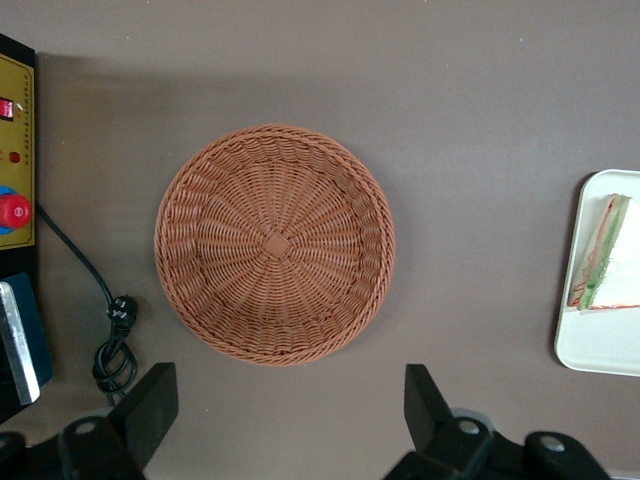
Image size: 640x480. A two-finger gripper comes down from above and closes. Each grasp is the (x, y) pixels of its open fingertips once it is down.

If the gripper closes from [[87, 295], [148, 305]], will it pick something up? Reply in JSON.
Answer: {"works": false, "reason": "off_balance"}

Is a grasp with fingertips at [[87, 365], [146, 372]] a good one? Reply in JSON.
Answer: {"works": true}

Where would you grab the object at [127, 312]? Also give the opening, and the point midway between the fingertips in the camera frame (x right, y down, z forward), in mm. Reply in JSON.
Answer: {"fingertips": [[107, 331], [129, 389]], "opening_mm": 90, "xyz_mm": [-288, 163, 544]}

